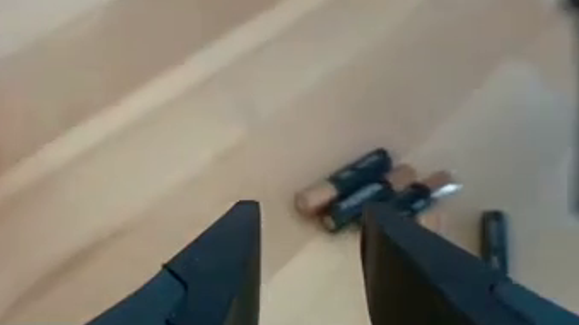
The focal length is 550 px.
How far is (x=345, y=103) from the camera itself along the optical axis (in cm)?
24.9

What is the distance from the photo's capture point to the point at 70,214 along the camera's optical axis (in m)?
0.20

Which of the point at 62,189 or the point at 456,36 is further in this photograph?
the point at 456,36

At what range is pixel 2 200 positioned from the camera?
0.20 m

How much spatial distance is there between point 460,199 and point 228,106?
0.10m

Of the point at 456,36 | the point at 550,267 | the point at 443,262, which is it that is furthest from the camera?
the point at 456,36

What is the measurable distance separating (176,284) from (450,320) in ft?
0.11

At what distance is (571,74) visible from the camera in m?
0.29

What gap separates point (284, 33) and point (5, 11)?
127mm

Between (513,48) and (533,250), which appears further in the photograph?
(513,48)

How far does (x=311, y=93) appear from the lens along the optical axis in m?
0.25

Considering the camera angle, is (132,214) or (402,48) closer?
(132,214)

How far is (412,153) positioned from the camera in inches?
9.60

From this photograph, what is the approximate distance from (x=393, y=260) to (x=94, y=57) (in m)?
0.19

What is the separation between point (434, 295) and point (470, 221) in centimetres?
17.2

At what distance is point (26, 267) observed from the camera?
0.613ft

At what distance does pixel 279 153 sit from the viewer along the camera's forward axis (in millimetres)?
230

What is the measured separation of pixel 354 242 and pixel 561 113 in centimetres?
12.9

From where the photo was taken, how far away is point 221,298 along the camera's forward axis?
0.07 metres

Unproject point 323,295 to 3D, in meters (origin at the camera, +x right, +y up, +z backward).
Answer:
(0.012, -0.048, -0.205)

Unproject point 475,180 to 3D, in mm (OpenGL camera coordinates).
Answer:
(79, -7, -244)

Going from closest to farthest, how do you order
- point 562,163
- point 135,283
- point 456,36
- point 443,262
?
1. point 443,262
2. point 135,283
3. point 562,163
4. point 456,36

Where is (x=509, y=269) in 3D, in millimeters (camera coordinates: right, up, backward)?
(86, -42, -227)
